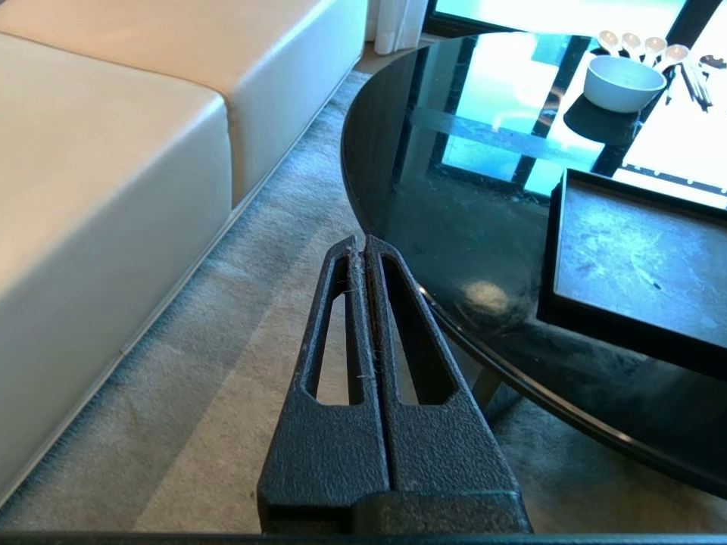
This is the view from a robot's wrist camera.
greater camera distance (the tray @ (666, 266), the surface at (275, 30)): surface at (275, 30)
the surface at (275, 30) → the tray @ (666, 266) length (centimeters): 82
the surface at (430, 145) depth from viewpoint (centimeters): 72
